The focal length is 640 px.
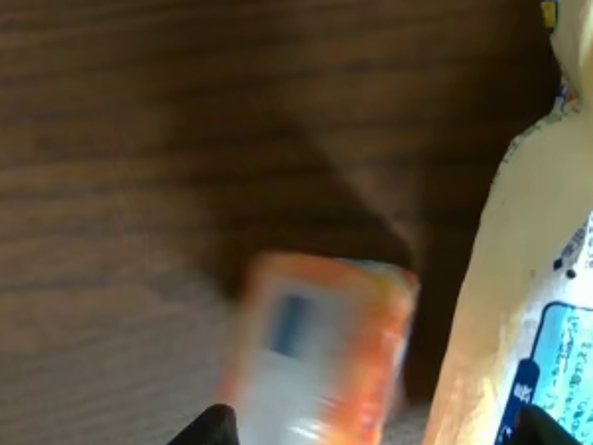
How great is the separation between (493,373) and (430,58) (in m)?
0.11

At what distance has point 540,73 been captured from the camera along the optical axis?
0.20 m

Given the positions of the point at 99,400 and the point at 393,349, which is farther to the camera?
the point at 99,400

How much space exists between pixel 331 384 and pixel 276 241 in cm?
5.5

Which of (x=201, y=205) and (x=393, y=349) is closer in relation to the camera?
(x=393, y=349)

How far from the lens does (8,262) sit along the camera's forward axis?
0.631 ft

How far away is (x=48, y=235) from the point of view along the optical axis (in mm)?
193

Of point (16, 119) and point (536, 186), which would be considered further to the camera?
point (16, 119)

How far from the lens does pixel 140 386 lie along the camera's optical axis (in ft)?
0.64

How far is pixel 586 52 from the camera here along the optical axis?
0.469 feet

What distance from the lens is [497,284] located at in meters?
0.14

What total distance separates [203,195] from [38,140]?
0.05m

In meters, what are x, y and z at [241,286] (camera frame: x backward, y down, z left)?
(-0.196, 0.019, 0.016)

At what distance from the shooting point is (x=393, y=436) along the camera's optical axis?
0.20 metres

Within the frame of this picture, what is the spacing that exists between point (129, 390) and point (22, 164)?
0.07m

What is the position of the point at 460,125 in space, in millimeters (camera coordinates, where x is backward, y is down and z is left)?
(-200, -31, -53)

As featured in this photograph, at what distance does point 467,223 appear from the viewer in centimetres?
20.0

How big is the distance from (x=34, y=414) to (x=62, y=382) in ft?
0.04

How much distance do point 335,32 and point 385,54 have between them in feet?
0.06

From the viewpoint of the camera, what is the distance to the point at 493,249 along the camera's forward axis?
152 millimetres

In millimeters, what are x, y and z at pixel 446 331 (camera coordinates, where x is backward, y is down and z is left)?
(-200, 35, -48)
